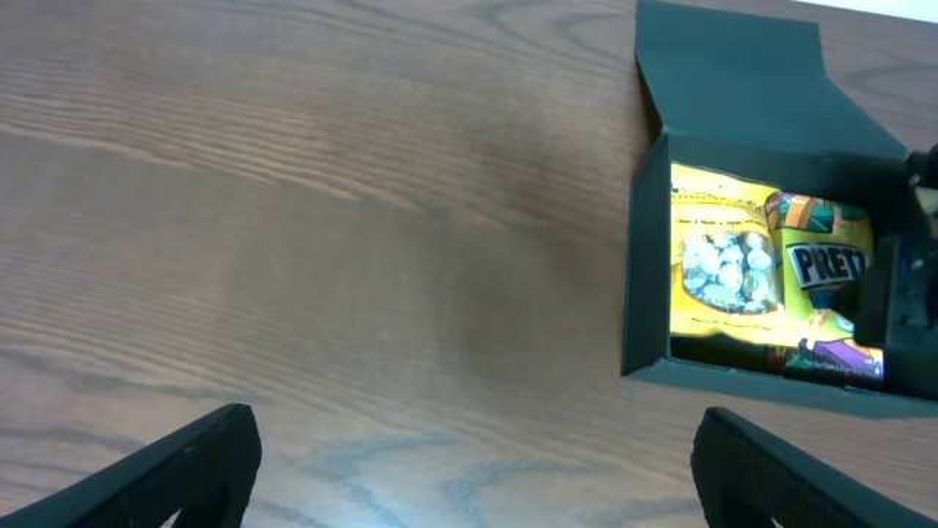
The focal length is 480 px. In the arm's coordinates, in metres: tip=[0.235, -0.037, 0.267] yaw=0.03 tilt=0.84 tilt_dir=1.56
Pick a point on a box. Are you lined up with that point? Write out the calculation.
Box: at (754, 119)
Where the gripper would land if lowered straight down: (454, 451)
Error right in the image ≈ 0.248 m
Error up in the image ≈ 0.263 m
Image right, in the arm's axes = (cos(yaw), sin(yaw)) = (cos(0.03), sin(0.03)) = (1.000, 0.030)
Image up, in the arm's axes = (-sin(yaw), cos(yaw)) = (-0.030, 1.000)
Move = error right * image right + error up * image up = 0.248 * (1.000, 0.030) + 0.263 * (-0.030, 1.000) = (0.240, 0.270) m
New position = tip + move = (0.235, -0.037) + (0.240, 0.270) = (0.475, 0.233) m
Distance to move = sqrt(0.240^2 + 0.270^2) = 0.361 m
Lined up (within 0.02 m)? 0.361 >= 0.02, so no
